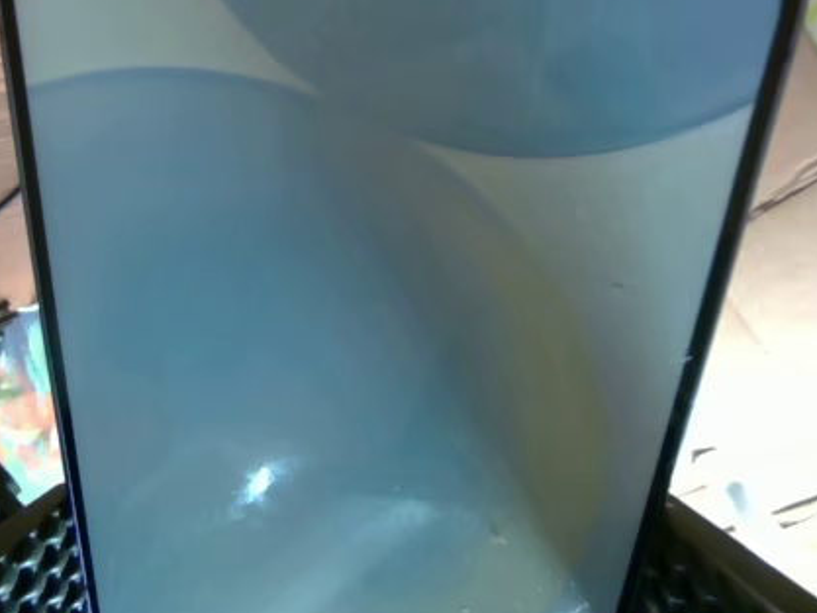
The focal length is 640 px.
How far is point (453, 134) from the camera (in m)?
0.062
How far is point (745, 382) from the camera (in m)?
0.833
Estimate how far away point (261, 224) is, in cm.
6.7
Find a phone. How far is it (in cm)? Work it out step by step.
Position in the image: (392, 145)
Edges: (40, 289), (723, 289)
Size in pixels = 723 - 40 = 683 px
True size ≈ 7.4 cm
Distance from the camera = focal length × true size / size in pixels = 640 × 7.4 / 683 = 6.9 cm
